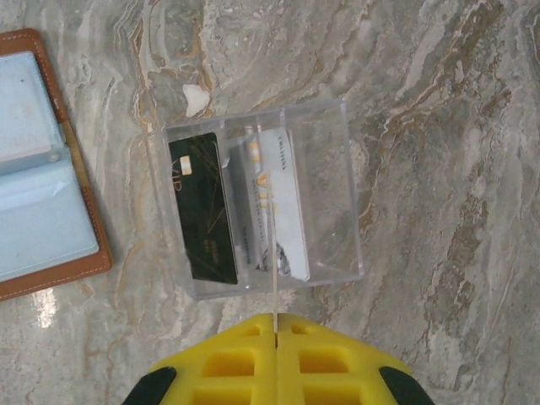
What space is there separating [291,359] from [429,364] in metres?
0.272

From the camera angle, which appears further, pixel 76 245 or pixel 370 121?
pixel 370 121

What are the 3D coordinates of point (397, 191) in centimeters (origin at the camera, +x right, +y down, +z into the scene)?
(9.9, -0.9, 25.7)

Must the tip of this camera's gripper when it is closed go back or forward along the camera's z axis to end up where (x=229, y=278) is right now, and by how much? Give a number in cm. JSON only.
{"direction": "forward", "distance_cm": 10.6}

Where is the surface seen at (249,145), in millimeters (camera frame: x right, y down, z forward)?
(-13, -35, 199)

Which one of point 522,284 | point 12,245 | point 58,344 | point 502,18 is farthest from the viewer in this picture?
point 522,284

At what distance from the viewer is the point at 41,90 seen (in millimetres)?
202

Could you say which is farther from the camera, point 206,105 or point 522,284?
point 522,284

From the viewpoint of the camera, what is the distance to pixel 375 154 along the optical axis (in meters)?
0.251

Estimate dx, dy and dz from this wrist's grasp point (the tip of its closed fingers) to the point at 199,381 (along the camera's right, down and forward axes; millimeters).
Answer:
(-14, -3, -35)

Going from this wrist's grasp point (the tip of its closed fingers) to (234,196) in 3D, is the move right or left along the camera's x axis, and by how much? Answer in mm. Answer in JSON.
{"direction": "left", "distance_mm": 25}

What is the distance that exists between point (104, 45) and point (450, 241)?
0.970 ft

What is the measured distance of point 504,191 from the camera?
0.273m

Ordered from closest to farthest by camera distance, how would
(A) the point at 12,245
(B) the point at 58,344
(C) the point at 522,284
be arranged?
(A) the point at 12,245 < (B) the point at 58,344 < (C) the point at 522,284

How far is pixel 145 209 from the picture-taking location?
228 mm

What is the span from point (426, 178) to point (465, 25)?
0.121 metres

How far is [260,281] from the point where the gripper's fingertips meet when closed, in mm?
122

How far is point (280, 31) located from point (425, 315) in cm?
25.0

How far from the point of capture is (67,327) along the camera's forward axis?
227 mm

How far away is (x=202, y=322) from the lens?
24.2cm

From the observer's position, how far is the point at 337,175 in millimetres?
248

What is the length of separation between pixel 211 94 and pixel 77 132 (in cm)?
9.2

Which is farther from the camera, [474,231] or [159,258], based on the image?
[474,231]

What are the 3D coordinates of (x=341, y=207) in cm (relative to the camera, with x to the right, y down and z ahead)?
(5.3, 0.4, 25.1)

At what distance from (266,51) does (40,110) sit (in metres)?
0.151

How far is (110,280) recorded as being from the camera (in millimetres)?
229

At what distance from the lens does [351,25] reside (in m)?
0.238
